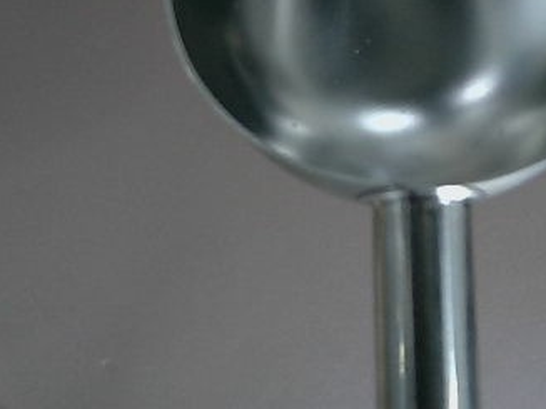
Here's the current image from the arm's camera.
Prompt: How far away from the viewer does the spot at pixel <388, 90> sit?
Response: Roughly 109 millimeters

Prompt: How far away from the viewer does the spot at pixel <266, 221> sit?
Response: Roughly 392 millimeters

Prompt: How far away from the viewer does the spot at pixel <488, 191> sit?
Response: Roughly 111 millimeters

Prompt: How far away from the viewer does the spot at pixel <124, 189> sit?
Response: Roughly 388 millimeters

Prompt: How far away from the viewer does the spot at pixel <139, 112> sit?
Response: Roughly 382 millimeters

